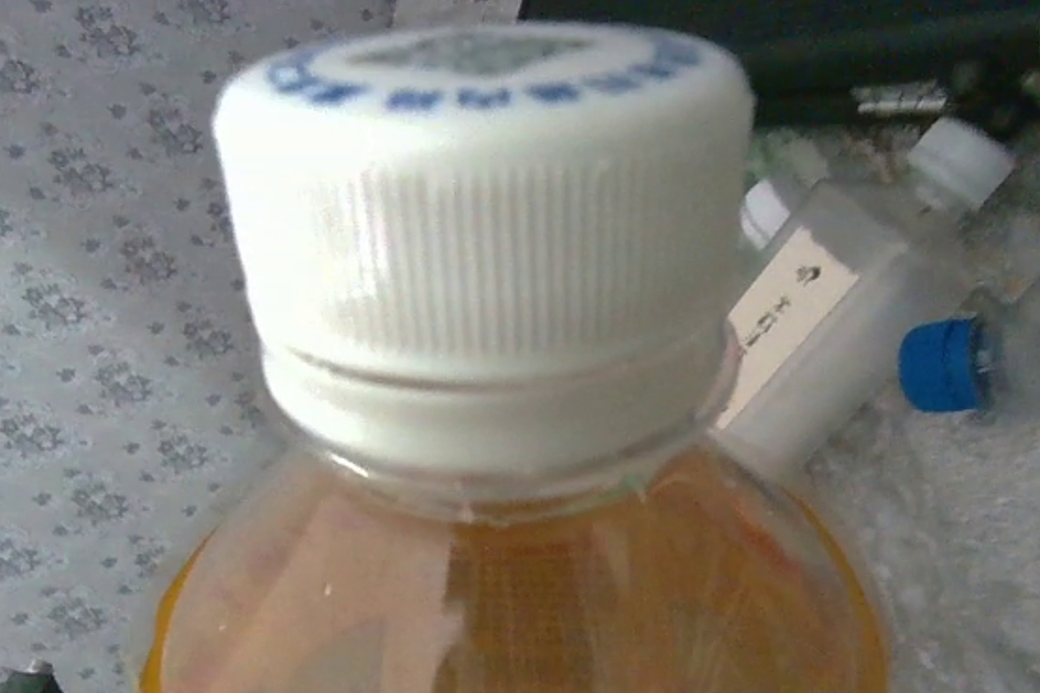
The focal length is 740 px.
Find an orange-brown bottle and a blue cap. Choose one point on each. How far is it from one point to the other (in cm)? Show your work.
Orange-brown bottle: at (509, 637), depth ≈ 5.8 cm
Blue cap: at (939, 350), depth ≈ 23.5 cm
Offset across the image ≈ 14.7 cm
Depth offset = 23.5 − 5.8 = 17.7 cm
Straight-line distance = √(offset across the image² + depth offset²) = √(14.7² + 17.7²) = 23.0 cm
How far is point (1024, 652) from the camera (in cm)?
24.3
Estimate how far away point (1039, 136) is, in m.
0.259
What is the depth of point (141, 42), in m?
0.621
